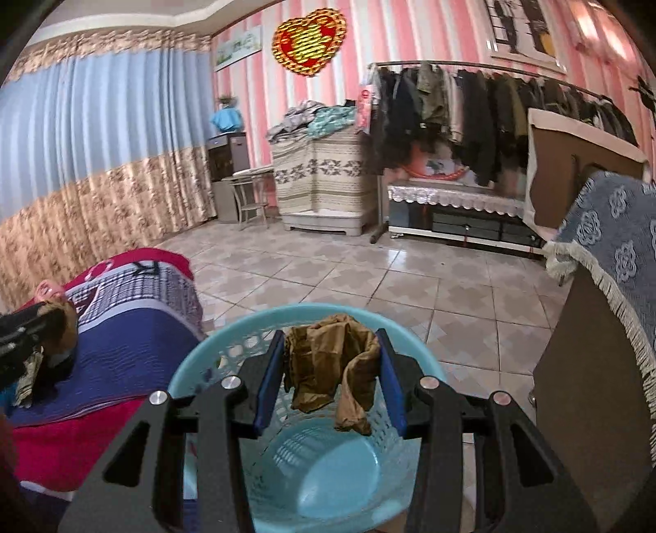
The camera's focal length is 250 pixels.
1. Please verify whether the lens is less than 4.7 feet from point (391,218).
No.
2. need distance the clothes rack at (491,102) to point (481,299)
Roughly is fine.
4 feet.
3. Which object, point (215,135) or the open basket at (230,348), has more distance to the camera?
Point (215,135).
